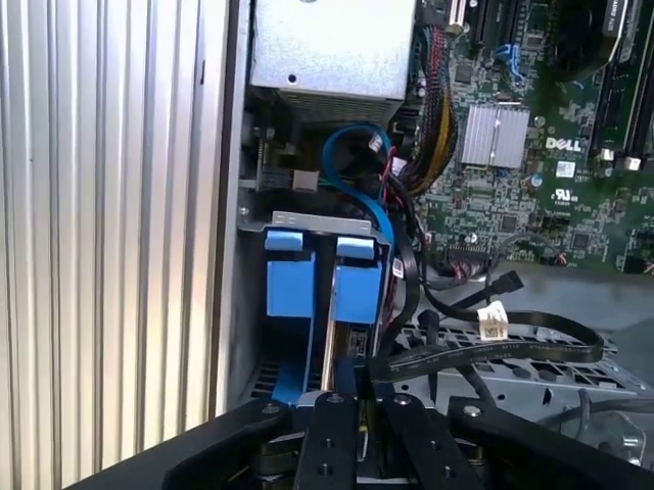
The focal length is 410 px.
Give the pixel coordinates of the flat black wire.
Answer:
(511, 346)

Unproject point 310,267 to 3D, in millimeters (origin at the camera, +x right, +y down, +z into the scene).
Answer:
(-8, 8, 184)

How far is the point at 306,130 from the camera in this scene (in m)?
0.252

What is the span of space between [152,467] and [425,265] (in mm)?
252

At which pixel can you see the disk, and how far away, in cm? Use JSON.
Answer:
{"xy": [353, 296], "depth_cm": 18.4}

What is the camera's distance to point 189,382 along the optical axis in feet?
1.189

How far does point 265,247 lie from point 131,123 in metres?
0.223

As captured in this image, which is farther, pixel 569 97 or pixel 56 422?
pixel 56 422

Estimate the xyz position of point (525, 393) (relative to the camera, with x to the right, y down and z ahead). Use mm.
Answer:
(124, 90, 250)

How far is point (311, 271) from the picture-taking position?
185 millimetres

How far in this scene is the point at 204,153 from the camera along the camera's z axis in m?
0.330

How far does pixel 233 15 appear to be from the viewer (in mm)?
154

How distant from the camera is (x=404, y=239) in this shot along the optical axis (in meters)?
0.222

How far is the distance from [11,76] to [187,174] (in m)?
0.160

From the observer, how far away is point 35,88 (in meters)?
0.323

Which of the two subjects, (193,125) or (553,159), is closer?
(553,159)

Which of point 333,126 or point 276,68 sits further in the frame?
point 333,126

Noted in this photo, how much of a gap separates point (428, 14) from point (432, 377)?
212 mm

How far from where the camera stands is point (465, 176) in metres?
0.304
